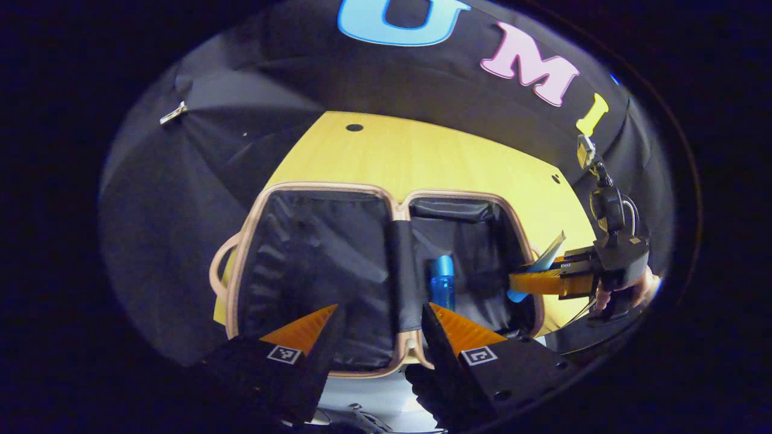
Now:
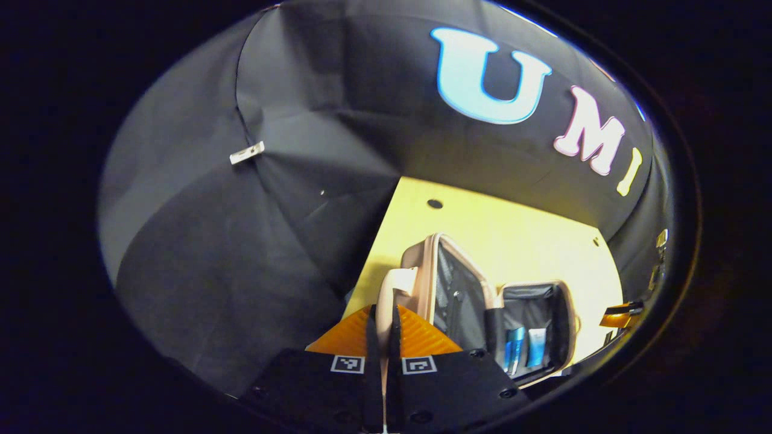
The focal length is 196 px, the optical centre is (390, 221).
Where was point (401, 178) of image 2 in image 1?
[325, 113]
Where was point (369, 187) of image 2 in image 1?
[294, 124]
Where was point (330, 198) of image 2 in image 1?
[254, 139]
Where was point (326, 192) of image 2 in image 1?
[248, 134]
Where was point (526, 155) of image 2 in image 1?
[447, 75]
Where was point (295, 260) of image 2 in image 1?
[224, 201]
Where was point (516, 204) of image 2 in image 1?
[448, 131]
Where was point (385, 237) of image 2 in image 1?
[288, 161]
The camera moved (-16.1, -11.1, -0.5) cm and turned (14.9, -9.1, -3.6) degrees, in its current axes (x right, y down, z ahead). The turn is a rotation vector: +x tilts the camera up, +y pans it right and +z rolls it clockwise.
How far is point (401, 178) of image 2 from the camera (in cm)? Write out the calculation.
Same point in image 1: (325, 113)
Lens distortion: too large to triangulate
Estimated depth ≈ 68.0 cm
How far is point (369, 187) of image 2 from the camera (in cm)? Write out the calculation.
Same point in image 1: (294, 124)
Lens distortion: too large to triangulate
Estimated depth ≈ 66.5 cm
